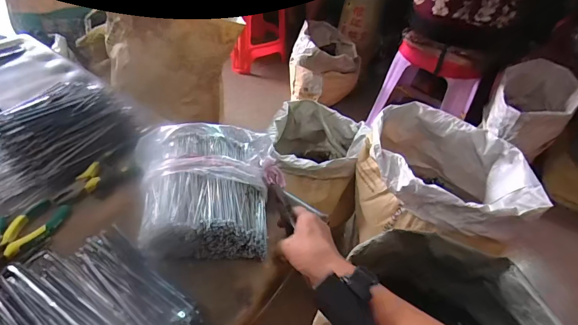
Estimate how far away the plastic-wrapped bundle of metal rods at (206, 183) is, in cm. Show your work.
Edge pixels: (137, 161), (275, 161)
True size: about 20.6 cm
Size in the image = 275 - 137 = 138 px
Focal length: about 350 px
Depth = focal length * true size / size in the image = 350 * 20.6 / 138 = 52.2 cm
